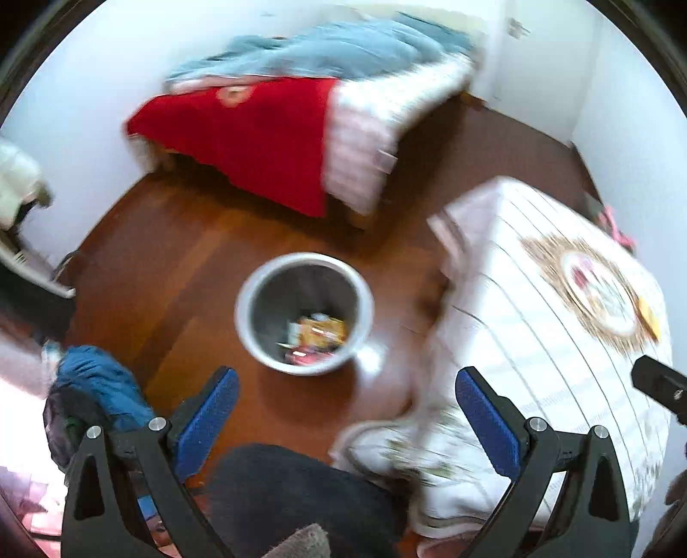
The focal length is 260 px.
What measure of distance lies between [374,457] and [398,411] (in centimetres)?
35.8

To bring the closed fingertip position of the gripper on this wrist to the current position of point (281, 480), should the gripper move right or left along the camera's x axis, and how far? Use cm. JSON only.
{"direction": "left", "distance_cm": 6.2}

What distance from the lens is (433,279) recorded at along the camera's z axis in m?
0.804

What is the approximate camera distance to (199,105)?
27.06 inches

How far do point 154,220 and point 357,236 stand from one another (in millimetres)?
988

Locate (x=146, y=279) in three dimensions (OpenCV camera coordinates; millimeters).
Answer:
(-796, -47, 835)

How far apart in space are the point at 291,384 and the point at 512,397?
549 millimetres

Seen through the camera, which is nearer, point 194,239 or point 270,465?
point 270,465

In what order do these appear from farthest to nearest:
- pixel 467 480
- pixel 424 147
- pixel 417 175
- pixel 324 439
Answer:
pixel 424 147 → pixel 417 175 → pixel 324 439 → pixel 467 480

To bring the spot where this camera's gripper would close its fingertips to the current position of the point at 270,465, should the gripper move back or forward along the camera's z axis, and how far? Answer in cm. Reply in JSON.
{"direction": "forward", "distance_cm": 8.8}

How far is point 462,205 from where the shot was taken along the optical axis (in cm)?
50.3

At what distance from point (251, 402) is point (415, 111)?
89.1 cm

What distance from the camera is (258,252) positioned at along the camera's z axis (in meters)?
0.877

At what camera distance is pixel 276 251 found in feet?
2.870

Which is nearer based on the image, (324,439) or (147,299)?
(324,439)

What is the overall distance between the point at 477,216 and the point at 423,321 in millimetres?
358

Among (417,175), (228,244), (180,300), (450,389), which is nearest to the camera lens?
(450,389)

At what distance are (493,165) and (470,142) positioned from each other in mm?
261

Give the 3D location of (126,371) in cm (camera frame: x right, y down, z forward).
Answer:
(-67.0, 24.5, 56.7)

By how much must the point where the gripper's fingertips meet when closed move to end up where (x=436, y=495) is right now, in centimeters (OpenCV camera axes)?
(8.8, 16.3, 5.7)

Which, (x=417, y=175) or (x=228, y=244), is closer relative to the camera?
(x=228, y=244)

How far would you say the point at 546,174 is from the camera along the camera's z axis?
119.9 cm

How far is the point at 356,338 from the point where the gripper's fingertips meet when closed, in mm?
311

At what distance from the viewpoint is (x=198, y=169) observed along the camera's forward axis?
119.0 cm

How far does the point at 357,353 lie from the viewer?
69.2 centimetres

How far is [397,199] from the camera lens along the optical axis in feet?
3.277

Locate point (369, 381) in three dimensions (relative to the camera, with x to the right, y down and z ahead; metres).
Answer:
(0.061, 0.234, 0.652)
